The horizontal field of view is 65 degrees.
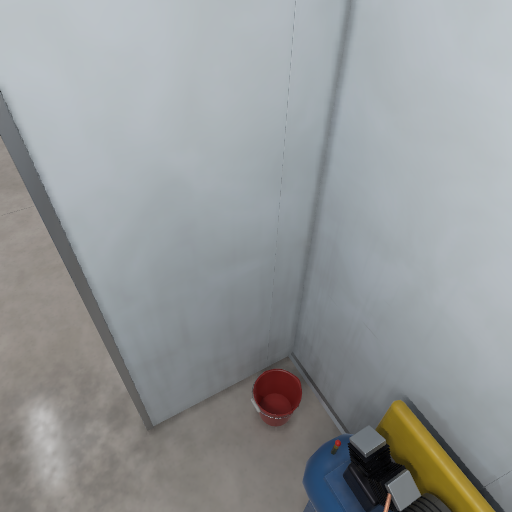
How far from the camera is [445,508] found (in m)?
1.38

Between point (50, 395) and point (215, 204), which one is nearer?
point (215, 204)

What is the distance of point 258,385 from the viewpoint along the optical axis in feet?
7.76

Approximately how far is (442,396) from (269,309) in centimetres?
95.7

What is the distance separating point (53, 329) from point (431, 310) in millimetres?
2536

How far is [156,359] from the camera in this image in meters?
1.93

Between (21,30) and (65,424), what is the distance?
223.4 centimetres

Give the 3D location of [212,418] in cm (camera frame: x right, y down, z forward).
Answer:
(-26.5, 98.9, 242.5)

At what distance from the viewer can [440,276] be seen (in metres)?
1.27

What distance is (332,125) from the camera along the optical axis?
4.850ft

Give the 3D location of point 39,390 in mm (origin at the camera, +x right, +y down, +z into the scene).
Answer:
(-1372, 852, 2525)

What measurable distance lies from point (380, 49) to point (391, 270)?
0.74 m

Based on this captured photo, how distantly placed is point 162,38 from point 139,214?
538 millimetres

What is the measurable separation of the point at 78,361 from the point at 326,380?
64.36 inches

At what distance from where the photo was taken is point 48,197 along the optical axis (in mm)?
1111

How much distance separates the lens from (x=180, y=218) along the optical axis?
4.652ft

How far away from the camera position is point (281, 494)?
2.15 m

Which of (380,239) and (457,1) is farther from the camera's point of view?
(380,239)

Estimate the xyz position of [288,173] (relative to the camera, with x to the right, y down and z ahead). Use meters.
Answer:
(0.126, -0.320, 1.547)

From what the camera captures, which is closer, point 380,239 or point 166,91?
point 166,91

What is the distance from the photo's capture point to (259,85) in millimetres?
1227

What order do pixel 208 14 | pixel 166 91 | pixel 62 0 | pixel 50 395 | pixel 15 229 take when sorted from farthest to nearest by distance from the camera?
pixel 15 229
pixel 50 395
pixel 166 91
pixel 208 14
pixel 62 0

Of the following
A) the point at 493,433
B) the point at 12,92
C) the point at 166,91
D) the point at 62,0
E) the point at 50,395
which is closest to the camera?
the point at 62,0
